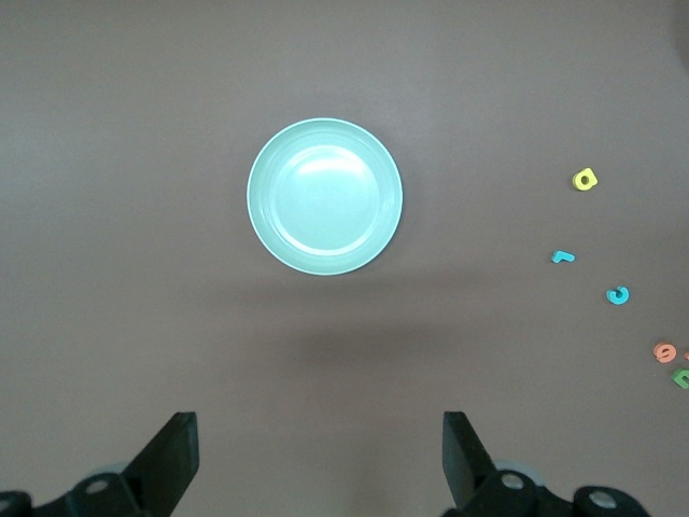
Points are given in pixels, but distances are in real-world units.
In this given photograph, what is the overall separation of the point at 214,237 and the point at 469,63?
40.2 cm

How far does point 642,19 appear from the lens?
503mm

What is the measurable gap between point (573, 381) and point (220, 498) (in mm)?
551

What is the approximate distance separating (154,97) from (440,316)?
1.575ft

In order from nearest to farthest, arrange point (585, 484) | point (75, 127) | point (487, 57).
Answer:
point (487, 57)
point (75, 127)
point (585, 484)

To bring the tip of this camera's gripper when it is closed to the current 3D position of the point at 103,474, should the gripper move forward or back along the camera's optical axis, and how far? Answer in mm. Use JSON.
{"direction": "back", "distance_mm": 56}

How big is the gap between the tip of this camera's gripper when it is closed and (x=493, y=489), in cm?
7.8

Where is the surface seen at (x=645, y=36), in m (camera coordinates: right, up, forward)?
(0.363, 0.277, 0.505)

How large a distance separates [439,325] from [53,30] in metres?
0.639

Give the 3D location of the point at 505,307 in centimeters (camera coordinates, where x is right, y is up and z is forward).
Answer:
(21.5, -6.0, 56.8)

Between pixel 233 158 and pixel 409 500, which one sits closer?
pixel 233 158

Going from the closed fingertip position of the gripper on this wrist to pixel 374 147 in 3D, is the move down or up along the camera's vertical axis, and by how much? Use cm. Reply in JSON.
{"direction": "up", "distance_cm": 20.8}

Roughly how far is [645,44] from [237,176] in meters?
0.535

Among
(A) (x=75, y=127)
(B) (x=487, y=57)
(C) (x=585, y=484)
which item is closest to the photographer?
(B) (x=487, y=57)

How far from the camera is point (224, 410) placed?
611 mm

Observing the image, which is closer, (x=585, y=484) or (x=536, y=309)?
(x=536, y=309)

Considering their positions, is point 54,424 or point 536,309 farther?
point 54,424

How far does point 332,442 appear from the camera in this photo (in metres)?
0.611

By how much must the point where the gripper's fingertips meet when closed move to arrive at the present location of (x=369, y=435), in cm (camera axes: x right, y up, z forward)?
(4.2, -18.9, 44.2)

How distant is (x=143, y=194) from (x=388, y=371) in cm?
41.6

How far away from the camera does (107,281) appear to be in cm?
58.7

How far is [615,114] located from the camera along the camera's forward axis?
0.521m

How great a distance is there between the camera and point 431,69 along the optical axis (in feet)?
1.716

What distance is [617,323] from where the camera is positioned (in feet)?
1.853

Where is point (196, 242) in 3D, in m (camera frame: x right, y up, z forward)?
(-0.208, 0.028, 0.572)

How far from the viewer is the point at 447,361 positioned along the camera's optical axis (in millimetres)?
583

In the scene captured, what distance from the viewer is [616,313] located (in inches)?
22.16
